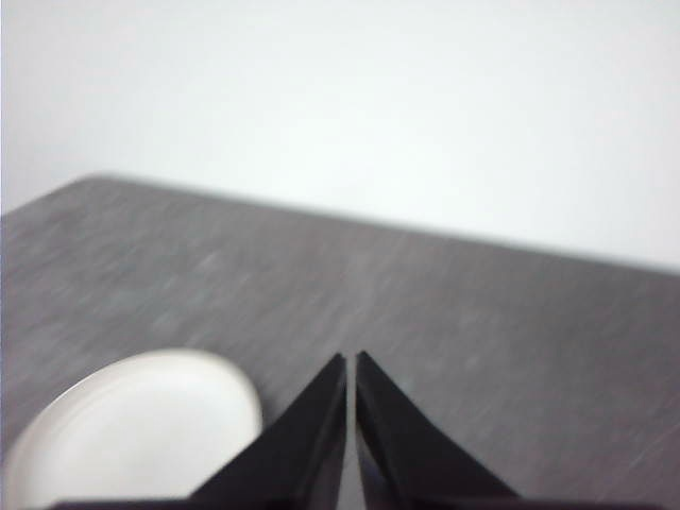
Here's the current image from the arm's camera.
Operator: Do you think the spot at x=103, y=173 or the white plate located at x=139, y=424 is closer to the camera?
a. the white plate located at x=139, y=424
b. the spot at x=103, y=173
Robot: a.
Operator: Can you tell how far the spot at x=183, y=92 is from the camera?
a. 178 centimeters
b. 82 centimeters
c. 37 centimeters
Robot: b.
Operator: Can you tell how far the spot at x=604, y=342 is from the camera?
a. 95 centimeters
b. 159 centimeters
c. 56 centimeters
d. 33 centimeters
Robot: c.
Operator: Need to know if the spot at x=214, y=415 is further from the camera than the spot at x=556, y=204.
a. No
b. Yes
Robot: a.
